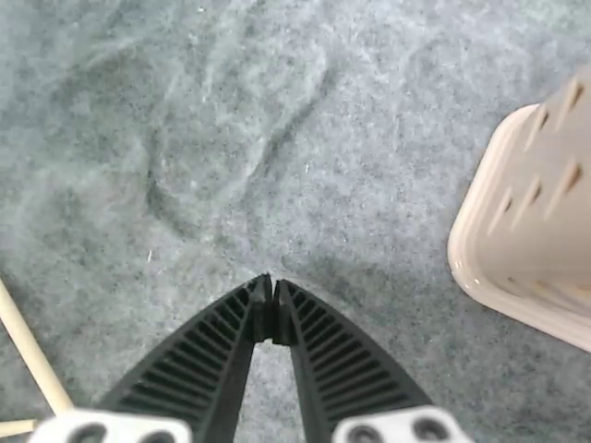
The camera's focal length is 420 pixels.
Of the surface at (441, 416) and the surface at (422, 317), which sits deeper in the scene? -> The surface at (422, 317)
